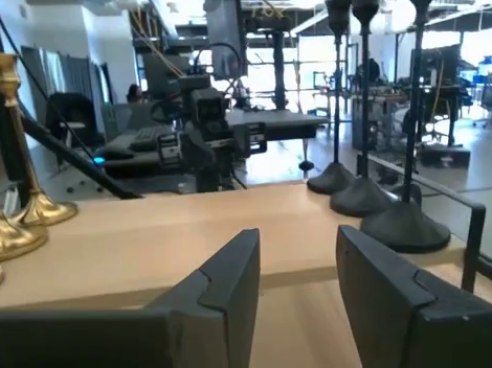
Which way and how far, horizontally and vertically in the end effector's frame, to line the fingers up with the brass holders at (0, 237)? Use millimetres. 225 mm to the left, 80 mm down
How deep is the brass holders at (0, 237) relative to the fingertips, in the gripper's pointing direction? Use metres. approx. 0.138 m
